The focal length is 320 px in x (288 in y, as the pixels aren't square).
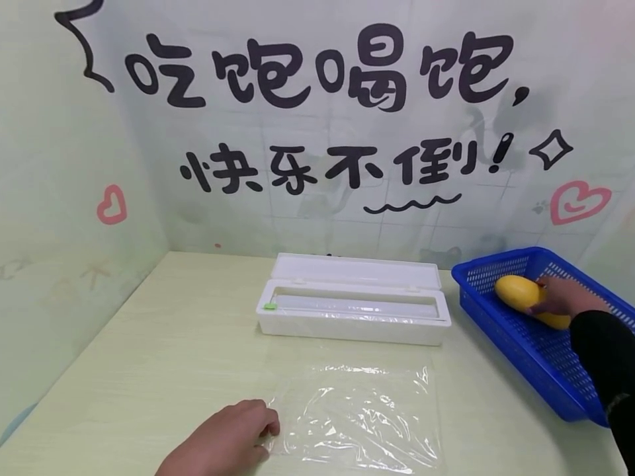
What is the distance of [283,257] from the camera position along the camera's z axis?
2.223 feet

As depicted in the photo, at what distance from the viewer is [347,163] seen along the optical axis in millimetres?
602

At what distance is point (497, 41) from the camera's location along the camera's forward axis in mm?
435

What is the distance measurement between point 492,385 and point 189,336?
0.558 metres

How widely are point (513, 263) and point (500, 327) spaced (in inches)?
8.93

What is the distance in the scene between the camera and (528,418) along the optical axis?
0.452m

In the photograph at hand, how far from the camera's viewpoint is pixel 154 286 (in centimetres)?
73.7

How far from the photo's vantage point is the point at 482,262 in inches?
24.82

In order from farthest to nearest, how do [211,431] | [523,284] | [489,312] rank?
[523,284], [489,312], [211,431]

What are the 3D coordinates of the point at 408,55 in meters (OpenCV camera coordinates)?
(0.137, -0.305, 0.463)

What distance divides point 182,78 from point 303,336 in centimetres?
51.1

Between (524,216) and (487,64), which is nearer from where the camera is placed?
(487,64)

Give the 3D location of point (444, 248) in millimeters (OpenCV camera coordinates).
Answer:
(298, 28, 714)

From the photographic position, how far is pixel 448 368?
54.0 cm

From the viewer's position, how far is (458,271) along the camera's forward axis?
23.75 inches

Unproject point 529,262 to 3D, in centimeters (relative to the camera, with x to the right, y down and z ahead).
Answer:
(47.5, 6.1, 65.8)

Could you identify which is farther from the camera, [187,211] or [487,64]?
[187,211]

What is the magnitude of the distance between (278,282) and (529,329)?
513mm

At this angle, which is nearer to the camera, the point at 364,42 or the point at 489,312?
the point at 364,42

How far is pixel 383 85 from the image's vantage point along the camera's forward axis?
500 mm

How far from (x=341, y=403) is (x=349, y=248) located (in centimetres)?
36.0

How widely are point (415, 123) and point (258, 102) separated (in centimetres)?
27.0

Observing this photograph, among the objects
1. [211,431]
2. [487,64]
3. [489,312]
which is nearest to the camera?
[211,431]
